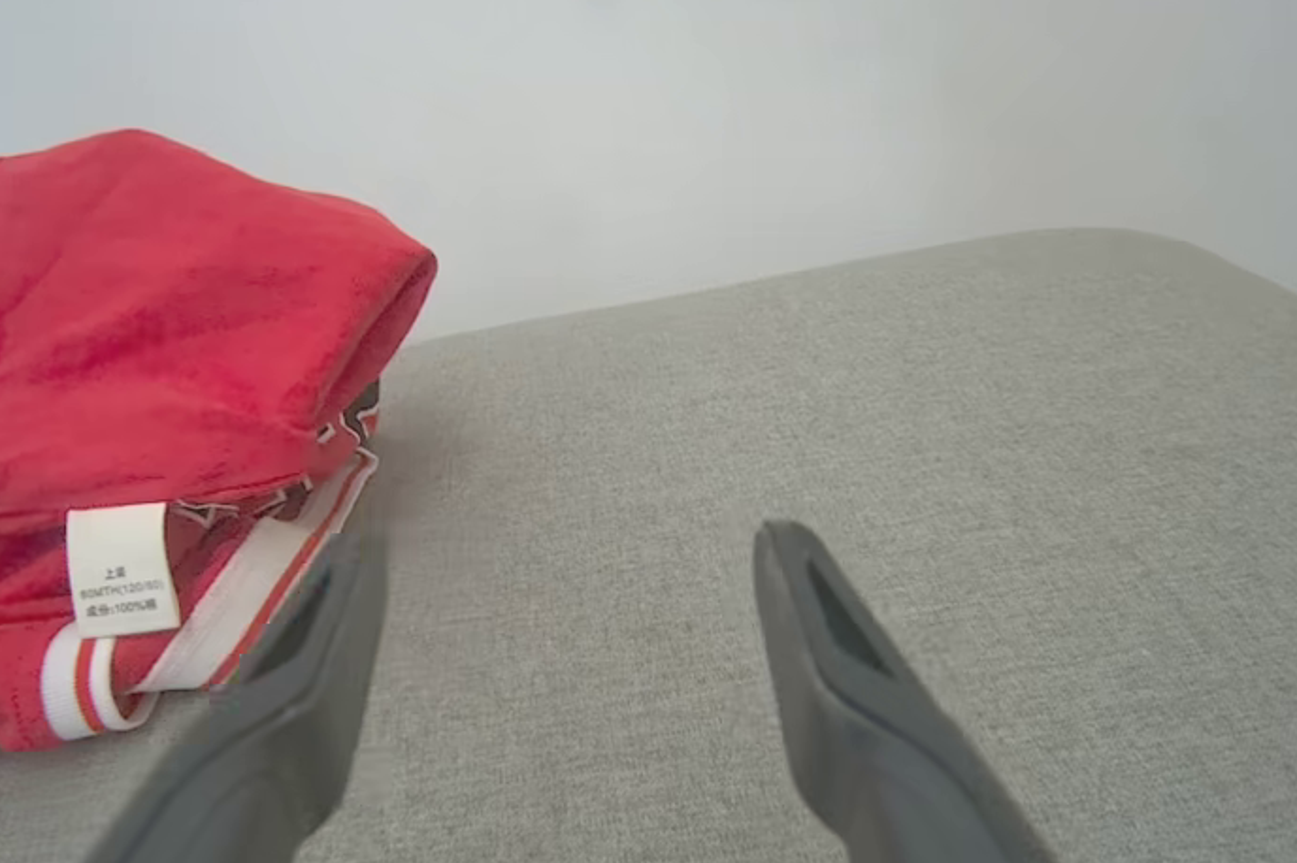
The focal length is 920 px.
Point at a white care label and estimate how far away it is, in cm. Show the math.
Pixel: (119, 573)
Edge pixels: (114, 508), (128, 633)
Size in the image = √((128 − 114)² + (633 − 508)²) = 126 px
Physical size ≈ 3.2 cm
Distance from the camera = focal length × physical size / size in the image = 920 × 3.2 / 126 = 23.4 cm
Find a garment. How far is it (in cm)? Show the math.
Pixel: (161, 304)
Edge pixels: (19, 748), (200, 155)
Size in the image = √((200 − 19)² + (748 − 155)²) = 620 px
Physical size ≈ 16.6 cm
Distance from the camera = focal length × physical size / size in the image = 920 × 16.6 / 620 = 24.6 cm
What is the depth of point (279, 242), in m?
0.26
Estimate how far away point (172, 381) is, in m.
0.25
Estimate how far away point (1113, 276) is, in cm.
41.1
